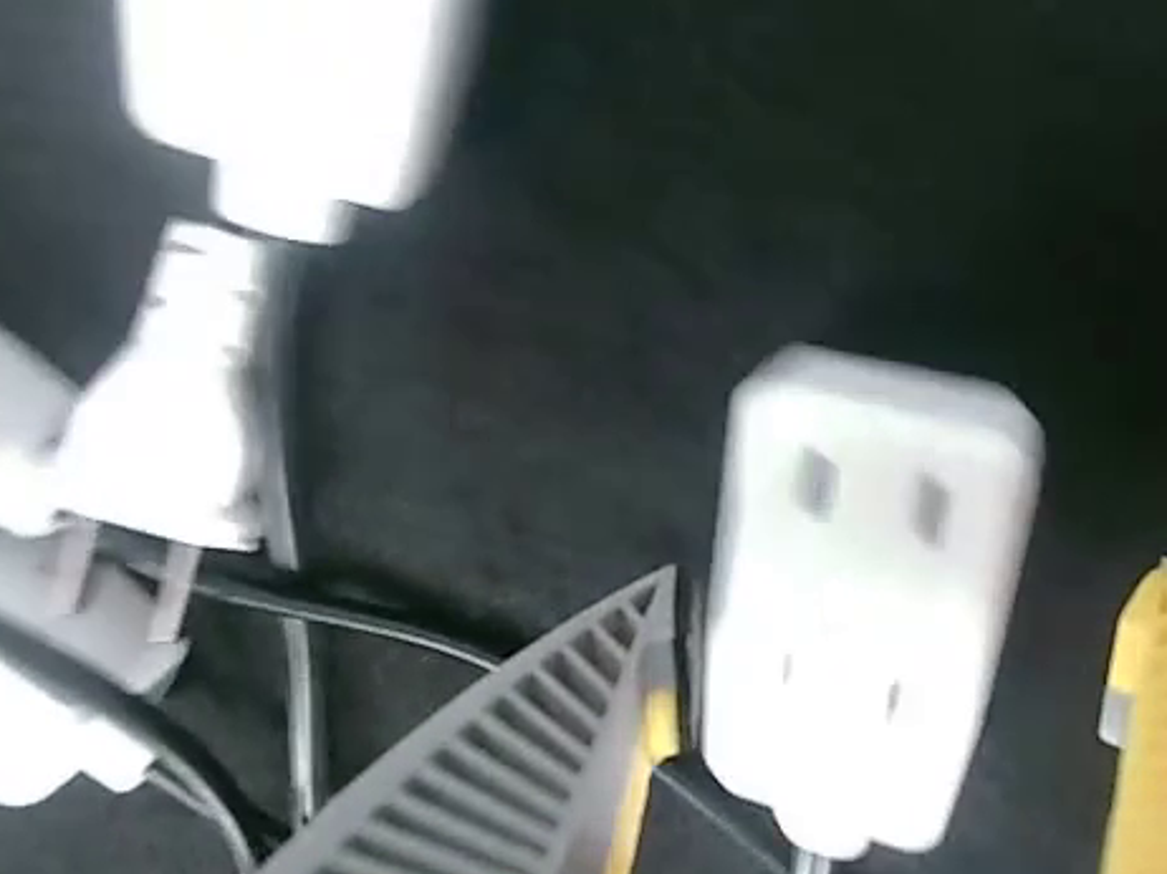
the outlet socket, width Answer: The width of the outlet socket is 3.3cm.
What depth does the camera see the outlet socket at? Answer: The z-distance from the camera to the outlet socket is 12.7cm.
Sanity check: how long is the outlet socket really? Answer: In the real world, the longest dimension of the outlet socket is about 6.0cm.
